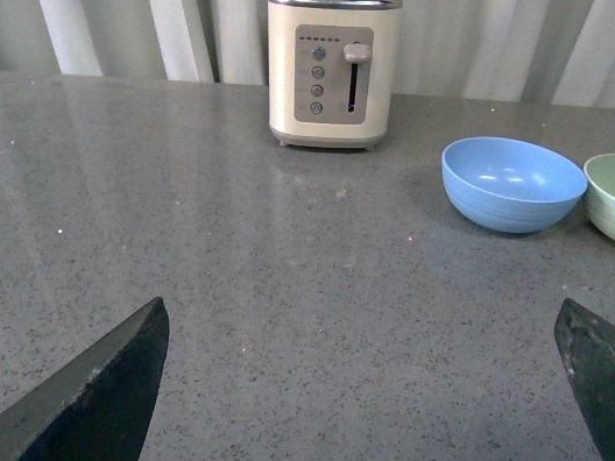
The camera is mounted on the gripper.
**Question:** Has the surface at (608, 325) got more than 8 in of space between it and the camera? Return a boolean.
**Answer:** False

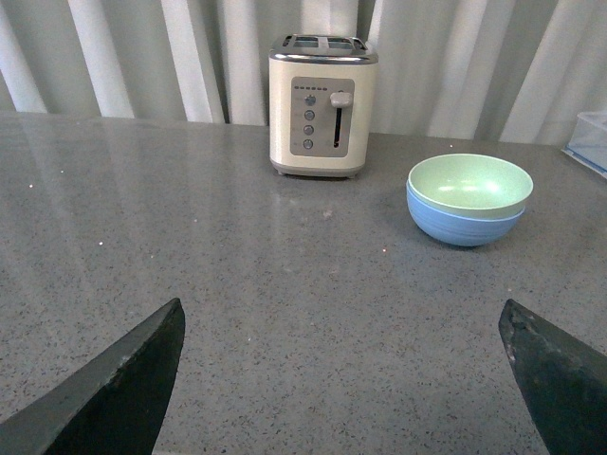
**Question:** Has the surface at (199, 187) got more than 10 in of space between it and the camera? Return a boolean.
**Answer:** True

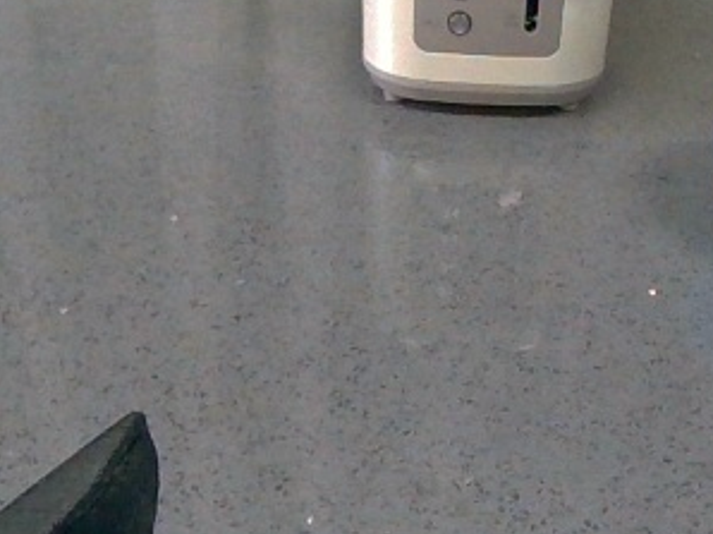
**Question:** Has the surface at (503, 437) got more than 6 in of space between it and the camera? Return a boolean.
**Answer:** True

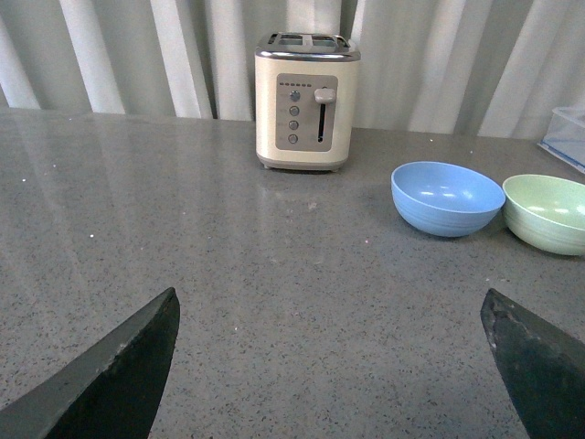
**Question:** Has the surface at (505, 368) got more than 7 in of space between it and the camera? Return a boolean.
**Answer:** False

